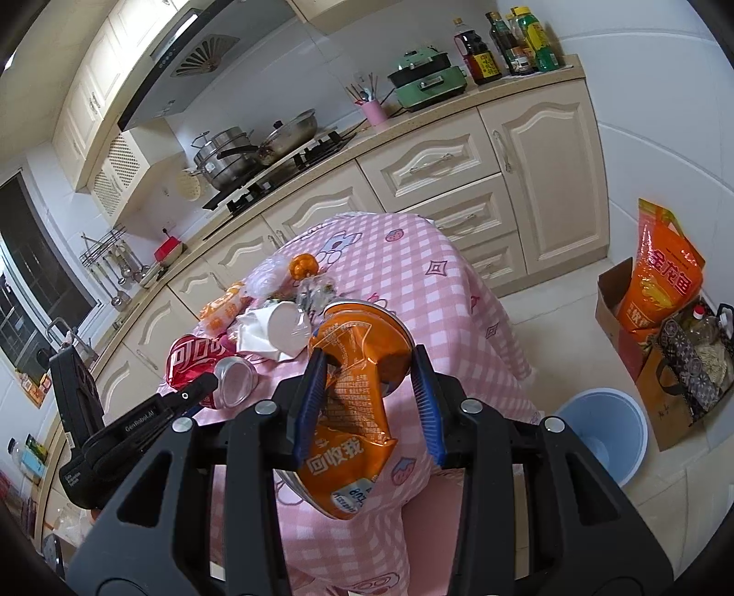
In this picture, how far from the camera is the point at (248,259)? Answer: 109.5 cm
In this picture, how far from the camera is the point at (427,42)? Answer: 92.8 cm
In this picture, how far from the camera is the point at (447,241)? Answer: 31.2 cm
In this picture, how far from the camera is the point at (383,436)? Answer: 9.3 cm
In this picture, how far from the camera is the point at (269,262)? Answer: 41.1 cm
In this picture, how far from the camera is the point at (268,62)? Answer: 103.8 cm
